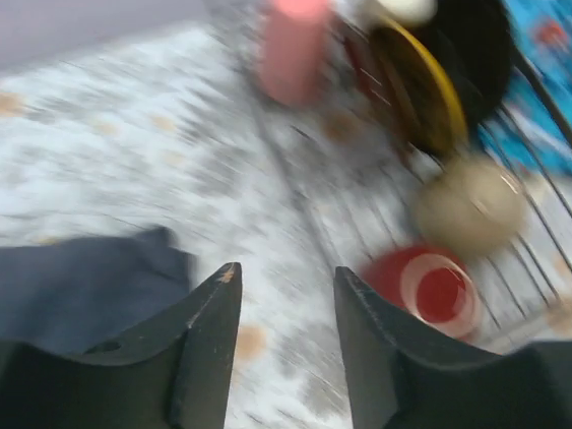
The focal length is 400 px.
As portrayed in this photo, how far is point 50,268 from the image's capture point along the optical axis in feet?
1.125

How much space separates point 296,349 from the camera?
37.2 cm

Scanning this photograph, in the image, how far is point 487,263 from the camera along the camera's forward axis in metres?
0.423

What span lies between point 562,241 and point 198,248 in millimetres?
403

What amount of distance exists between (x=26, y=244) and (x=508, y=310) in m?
0.483

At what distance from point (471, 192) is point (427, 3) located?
19.0 centimetres

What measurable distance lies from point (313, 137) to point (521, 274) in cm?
27.2

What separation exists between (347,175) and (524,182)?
205 millimetres

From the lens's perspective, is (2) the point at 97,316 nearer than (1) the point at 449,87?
No

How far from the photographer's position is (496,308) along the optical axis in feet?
1.342

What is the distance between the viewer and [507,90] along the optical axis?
36.0cm

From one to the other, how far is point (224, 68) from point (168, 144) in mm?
113

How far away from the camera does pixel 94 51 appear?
0.444 meters

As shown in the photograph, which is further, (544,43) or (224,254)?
(544,43)

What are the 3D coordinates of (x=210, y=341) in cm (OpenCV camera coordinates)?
(-1.7, 2.9, 9.1)

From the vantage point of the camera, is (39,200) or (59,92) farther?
(59,92)

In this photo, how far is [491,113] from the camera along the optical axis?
373mm

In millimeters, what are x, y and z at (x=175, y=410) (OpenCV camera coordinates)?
(-18, 32, 64)

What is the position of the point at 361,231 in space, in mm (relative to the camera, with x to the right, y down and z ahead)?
(79, 18, 416)

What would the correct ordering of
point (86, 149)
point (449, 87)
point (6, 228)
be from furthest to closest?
point (86, 149) → point (6, 228) → point (449, 87)

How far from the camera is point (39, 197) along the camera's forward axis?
15.19 inches

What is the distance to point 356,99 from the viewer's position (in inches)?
18.33

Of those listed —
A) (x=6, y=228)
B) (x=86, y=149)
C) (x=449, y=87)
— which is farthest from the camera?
(x=86, y=149)
